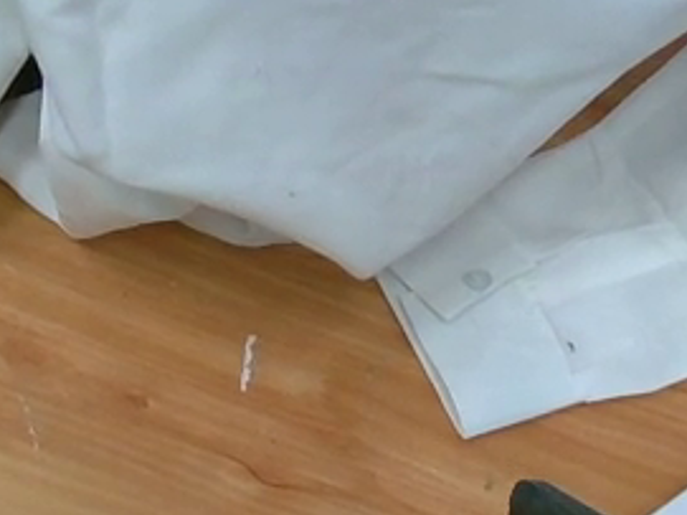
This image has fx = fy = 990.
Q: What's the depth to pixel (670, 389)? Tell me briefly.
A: Depth: 428 millimeters.
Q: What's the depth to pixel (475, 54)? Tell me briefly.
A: Depth: 334 millimeters.
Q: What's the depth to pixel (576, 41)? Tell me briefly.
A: Depth: 346 millimeters.
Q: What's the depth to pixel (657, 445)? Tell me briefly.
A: Depth: 411 millimeters.
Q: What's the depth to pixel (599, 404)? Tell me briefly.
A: Depth: 417 millimeters.
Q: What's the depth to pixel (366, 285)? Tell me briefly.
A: Depth: 431 millimeters.
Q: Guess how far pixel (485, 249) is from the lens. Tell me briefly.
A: Roughly 446 millimeters from the viewpoint.
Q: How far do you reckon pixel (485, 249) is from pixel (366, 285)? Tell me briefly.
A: Best guess: 56 millimeters.
